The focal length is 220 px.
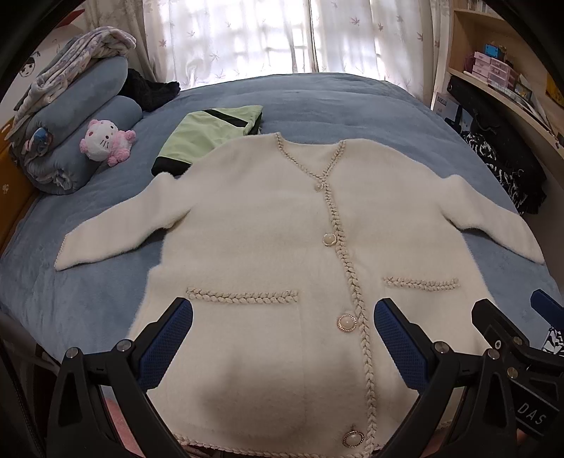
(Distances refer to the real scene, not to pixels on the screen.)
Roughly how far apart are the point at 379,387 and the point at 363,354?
0.150 ft

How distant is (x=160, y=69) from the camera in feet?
3.09

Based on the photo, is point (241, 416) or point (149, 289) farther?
point (149, 289)

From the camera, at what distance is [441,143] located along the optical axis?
0.53 m

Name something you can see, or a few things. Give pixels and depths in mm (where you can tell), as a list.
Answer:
- bed (352,105): 670 mm
- pink-and-white plush cat (104,140)
- cream cardigan (267,229): 341 mm
- patterned blanket (78,59)
- curtains (246,35)
- folded green garment (207,135): 516 mm

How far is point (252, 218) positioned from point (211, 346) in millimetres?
211

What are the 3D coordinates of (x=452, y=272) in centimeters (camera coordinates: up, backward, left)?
(-5.5, -26.4, -27.6)

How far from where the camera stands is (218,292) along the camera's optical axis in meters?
0.27

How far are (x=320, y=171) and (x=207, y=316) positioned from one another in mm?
348

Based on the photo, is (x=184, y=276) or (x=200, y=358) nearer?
(x=200, y=358)

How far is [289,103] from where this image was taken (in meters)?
0.69

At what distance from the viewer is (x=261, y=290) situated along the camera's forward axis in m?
0.27

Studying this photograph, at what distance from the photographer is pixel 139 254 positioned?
34.1cm

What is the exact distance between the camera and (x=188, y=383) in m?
0.19

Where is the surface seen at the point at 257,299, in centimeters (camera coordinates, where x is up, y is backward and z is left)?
(-7.7, -26.2, 2.9)

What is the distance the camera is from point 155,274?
11.32 inches

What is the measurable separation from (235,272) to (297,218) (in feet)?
0.43

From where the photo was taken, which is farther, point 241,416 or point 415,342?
point 241,416
